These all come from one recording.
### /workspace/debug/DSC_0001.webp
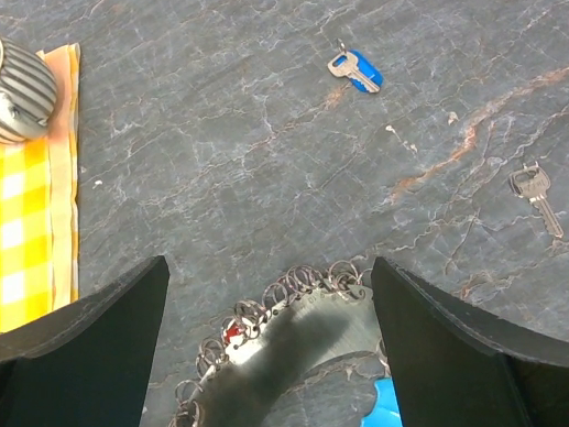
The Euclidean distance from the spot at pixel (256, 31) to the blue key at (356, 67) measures 11.0 cm.
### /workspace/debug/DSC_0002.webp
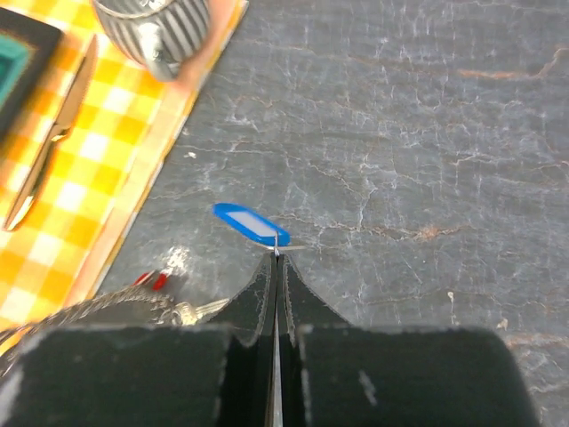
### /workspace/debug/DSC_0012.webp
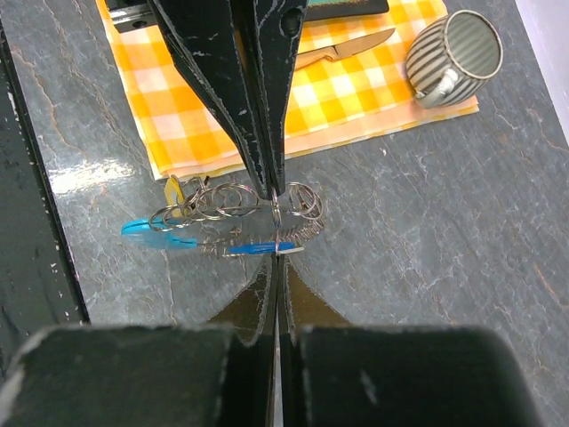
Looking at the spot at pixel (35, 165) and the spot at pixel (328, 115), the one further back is the spot at pixel (328, 115).
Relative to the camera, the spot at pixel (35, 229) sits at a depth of 28.9 cm.
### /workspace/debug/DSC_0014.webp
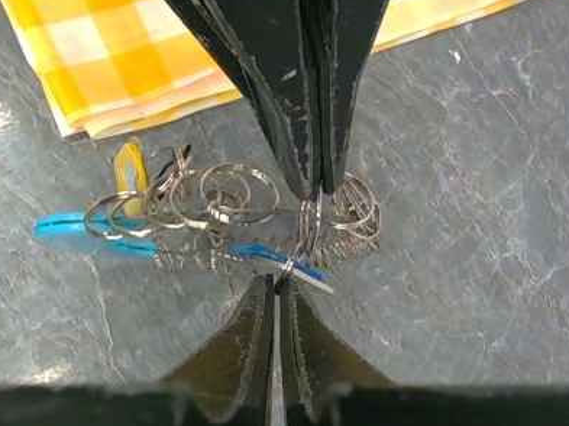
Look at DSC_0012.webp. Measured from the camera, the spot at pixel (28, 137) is 29.9 cm away.
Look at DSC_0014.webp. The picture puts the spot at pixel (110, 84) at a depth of 30.9 cm.
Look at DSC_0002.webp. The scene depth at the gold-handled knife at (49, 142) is 33.4 cm.
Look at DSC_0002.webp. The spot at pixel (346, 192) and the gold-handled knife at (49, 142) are 29.0 cm apart.
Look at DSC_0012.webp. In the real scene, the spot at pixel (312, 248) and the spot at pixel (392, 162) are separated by 15.3 cm, point to point.
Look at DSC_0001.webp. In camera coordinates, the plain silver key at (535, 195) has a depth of 30.2 cm.
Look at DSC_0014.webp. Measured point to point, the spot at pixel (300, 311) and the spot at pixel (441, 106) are 30.2 cm apart.
